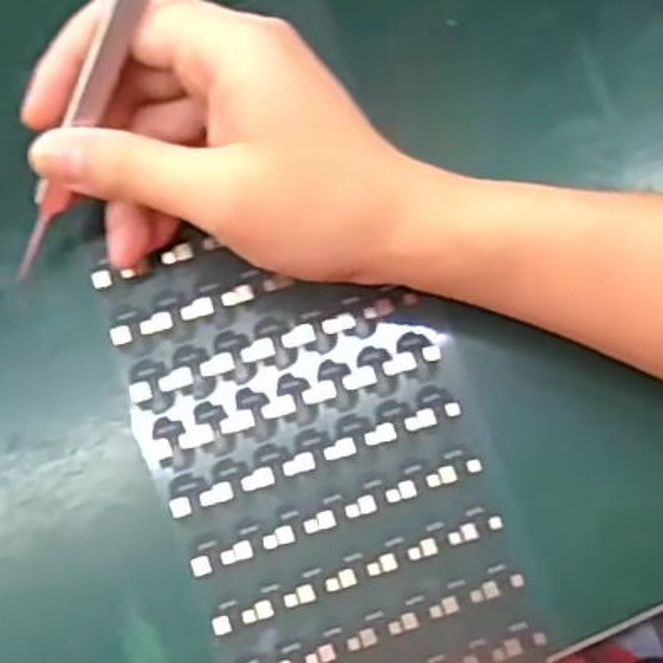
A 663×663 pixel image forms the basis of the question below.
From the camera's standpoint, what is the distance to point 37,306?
336 mm

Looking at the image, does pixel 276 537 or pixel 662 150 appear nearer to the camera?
pixel 276 537

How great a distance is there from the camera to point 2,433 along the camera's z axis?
12.94 inches

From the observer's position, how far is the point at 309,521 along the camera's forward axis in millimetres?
324

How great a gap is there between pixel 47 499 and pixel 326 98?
160mm

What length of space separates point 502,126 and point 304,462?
139 mm

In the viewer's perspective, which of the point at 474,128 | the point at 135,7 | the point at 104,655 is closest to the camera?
the point at 135,7

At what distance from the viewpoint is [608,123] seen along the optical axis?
1.159 feet

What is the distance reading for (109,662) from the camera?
12.38 inches

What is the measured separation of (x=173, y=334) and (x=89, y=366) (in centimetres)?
3.0

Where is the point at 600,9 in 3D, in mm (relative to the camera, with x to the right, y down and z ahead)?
(99, -119, 362)

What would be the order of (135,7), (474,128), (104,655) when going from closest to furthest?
(135,7) < (104,655) < (474,128)

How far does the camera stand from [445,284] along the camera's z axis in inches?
11.72

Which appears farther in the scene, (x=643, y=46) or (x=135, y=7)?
(x=643, y=46)

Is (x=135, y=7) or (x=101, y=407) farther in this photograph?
(x=101, y=407)

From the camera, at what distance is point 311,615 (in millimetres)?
319

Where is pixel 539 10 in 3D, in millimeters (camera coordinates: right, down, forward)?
(77, -118, 363)

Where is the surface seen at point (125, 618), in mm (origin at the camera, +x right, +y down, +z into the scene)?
(-68, 95, 317)

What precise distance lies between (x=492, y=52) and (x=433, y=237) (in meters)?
0.103

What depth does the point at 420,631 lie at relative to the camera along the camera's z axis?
319 mm

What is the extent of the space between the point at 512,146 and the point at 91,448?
0.181 metres

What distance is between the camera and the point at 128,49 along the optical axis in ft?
0.948

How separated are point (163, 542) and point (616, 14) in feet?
0.823
